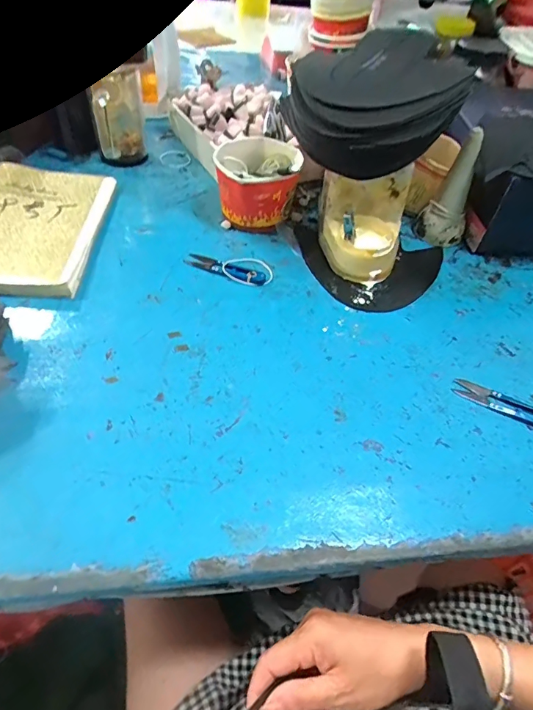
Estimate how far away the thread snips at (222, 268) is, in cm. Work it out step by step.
Opposite edges: (184, 260), (272, 276)
Actual size: about 11.2 cm
Size in the image = sqrt((272 - 184)^2 + (276 - 260)^2) = 89 px
Focal length: about 440 px
Depth = focal length * actual size / size in the image = 440 * 11.2 / 89 = 55.4 cm
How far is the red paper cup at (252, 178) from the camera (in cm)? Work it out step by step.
Opposite edges: (259, 136), (259, 231)
Actual size: about 13.2 cm
Size in the image = 231 - 136 = 95 px
Depth = focal length * actual size / size in the image = 440 * 13.2 / 95 = 61.1 cm
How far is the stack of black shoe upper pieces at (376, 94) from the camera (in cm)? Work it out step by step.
Opposite edges: (279, 101), (465, 101)
Actual size: about 21.4 cm
Size in the image = 465 - 279 = 186 px
Depth = focal length * actual size / size in the image = 440 * 21.4 / 186 = 50.6 cm
